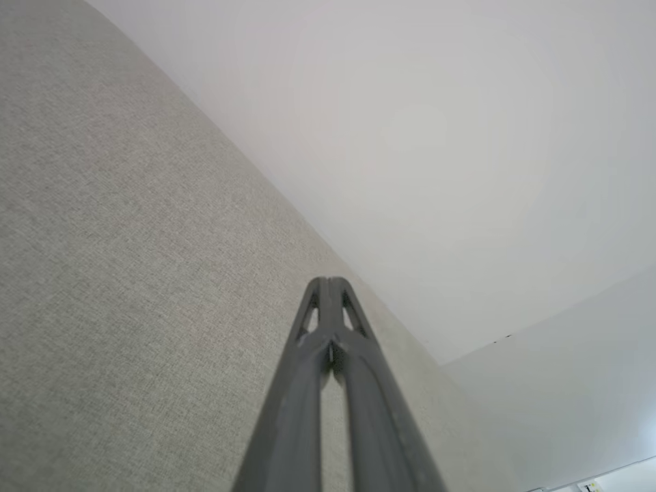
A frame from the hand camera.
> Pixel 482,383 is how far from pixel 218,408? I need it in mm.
Approx. 860mm
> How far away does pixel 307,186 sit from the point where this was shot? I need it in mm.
Approx. 657mm
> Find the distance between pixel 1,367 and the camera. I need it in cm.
Approx. 14.4cm
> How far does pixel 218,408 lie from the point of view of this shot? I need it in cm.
Approx. 20.9cm
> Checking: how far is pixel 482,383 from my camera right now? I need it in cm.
Approx. 88.4cm
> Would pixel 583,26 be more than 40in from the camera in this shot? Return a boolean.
False
